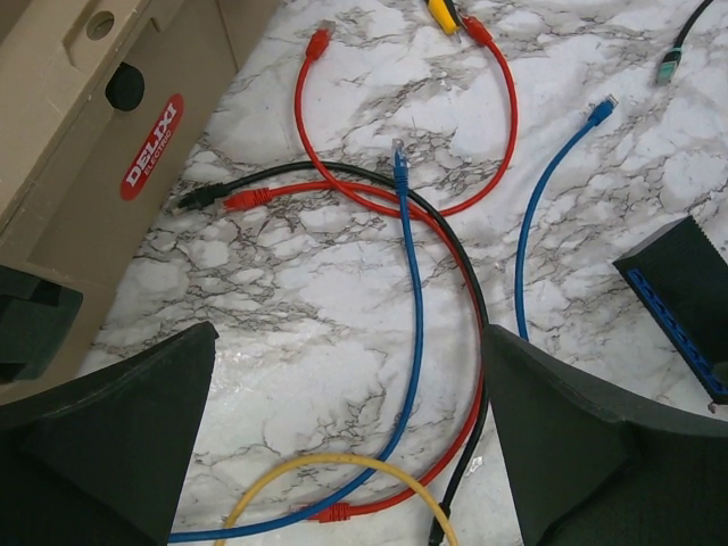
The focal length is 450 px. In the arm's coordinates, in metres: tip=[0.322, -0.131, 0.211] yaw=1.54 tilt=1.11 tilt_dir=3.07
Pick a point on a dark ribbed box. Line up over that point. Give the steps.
Dark ribbed box: pixel (676, 270)
Going straight down, the gripper lands at: (334, 363)
Error right in the image ≈ 0.269 m
Error up in the image ≈ 0.072 m
Image right, in the arm's axes = (cos(yaw), sin(yaw)) = (cos(1.54), sin(1.54)) = (0.031, 1.000)
Image up, in the arm's axes = (-sin(yaw), cos(yaw)) = (-1.000, 0.031)
Move = error right × image right + error up × image up = 0.269 × (0.031, 1.000) + 0.072 × (-1.000, 0.031) = (-0.064, 0.271) m
Target = tip + move = (0.322, -0.131) + (-0.064, 0.271) = (0.258, 0.140) m
Distance to move = √((-0.064)² + 0.271²) = 0.278 m
Lined up to begin with (within 0.02 m)? 0.278 ≥ 0.02, so no
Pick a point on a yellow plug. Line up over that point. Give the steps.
Yellow plug: pixel (448, 25)
Going straight down, the gripper lands at: (334, 363)
Error right in the image ≈ 0.096 m
Error up in the image ≈ 0.296 m
Image right, in the arm's axes = (cos(yaw), sin(yaw)) = (cos(1.54), sin(1.54)) = (0.031, 1.000)
Image up, in the arm's axes = (-sin(yaw), cos(yaw)) = (-1.000, 0.031)
Move = error right × image right + error up × image up = 0.096 × (0.031, 1.000) + 0.296 × (-1.000, 0.031) = (-0.293, 0.105) m
Target = tip + move = (0.322, -0.131) + (-0.293, 0.105) = (0.029, -0.026) m
Distance to move = √((-0.293)² + 0.105²) = 0.311 m
Lined up to begin with (within 0.02 m)? 0.311 ≥ 0.02, so no
